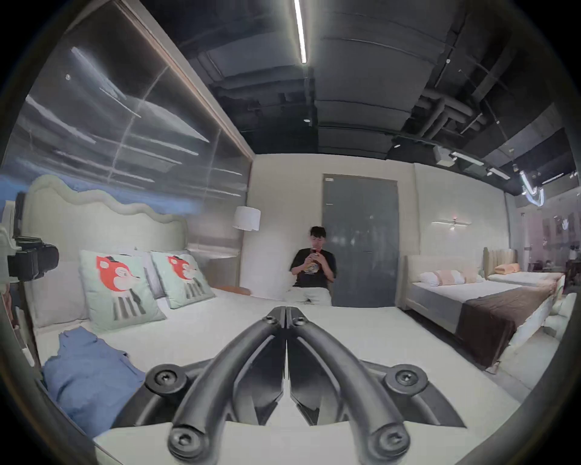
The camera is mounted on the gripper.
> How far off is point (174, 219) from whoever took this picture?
About 1.393 m
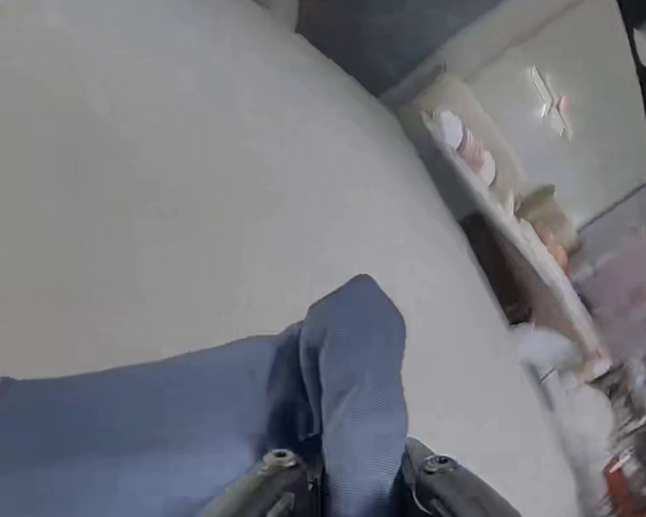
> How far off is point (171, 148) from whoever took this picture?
About 0.337 m
